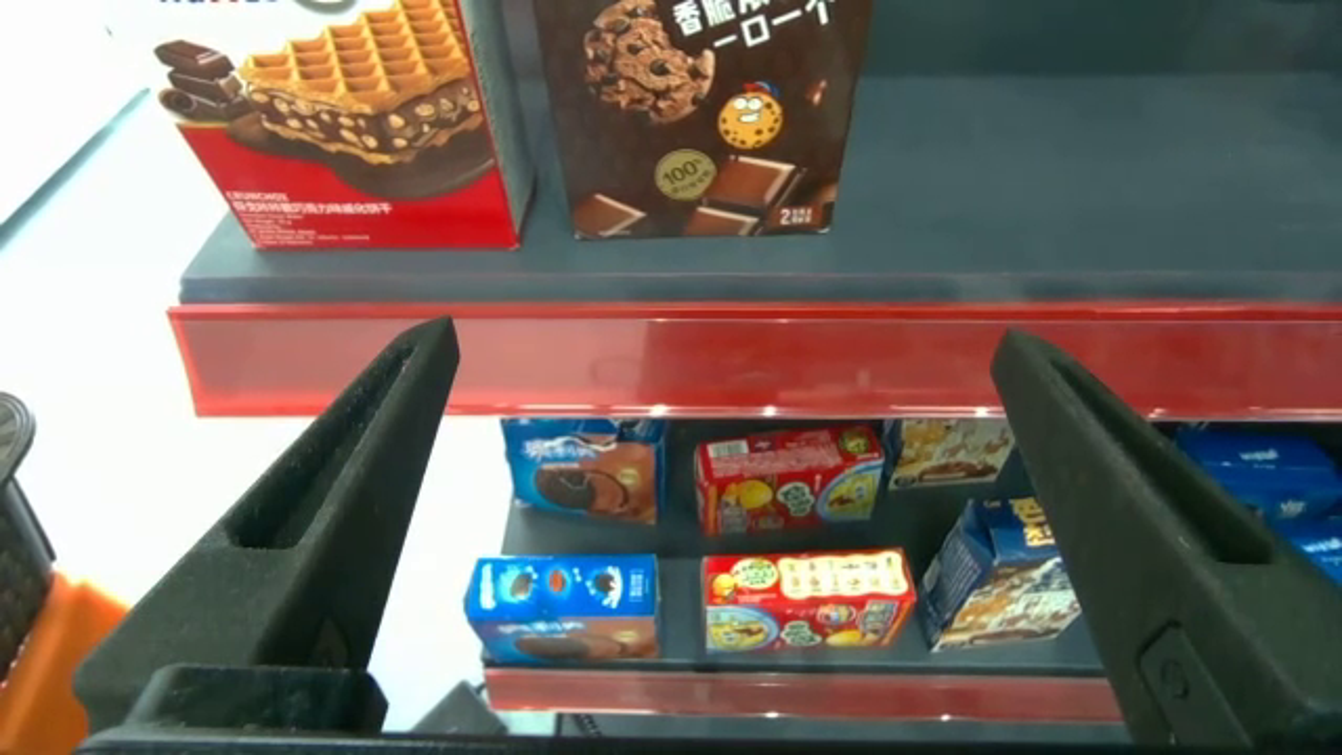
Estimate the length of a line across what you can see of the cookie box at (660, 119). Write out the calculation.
Actual size ≈ 8.9 cm
Edges: (554, 119), (850, 119)
Apparent size = 850 - 554 = 296 px
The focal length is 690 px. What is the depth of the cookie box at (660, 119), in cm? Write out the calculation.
Depth = focal length × actual size / apparent size = 690 × 8.9 / 296 = 20.7 cm
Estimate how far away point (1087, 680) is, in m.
0.514
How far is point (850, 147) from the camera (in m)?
0.270
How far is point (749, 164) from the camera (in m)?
0.217
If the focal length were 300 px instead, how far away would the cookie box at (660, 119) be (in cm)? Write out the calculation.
Depth = focal length × actual size / apparent size = 300 × 8.9 / 296 = 9.0 cm
